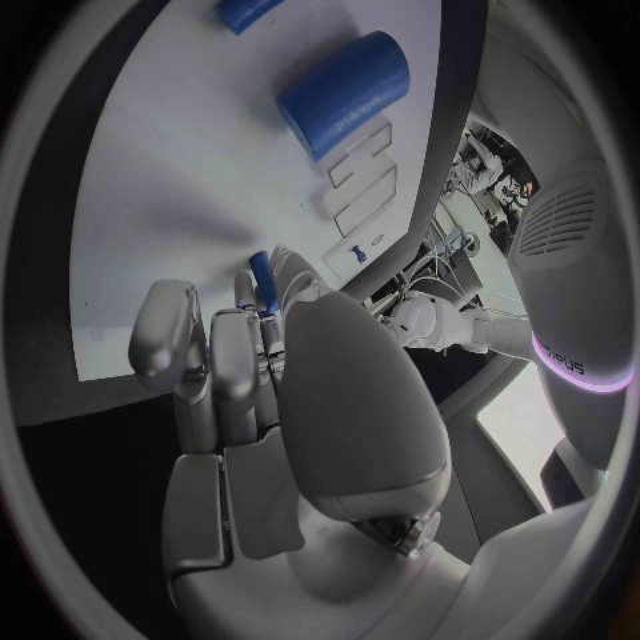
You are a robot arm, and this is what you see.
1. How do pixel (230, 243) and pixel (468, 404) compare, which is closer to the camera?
Pixel (230, 243).
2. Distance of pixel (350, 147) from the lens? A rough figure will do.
~4 in.
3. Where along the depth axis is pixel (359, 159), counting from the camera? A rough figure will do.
~4 in.
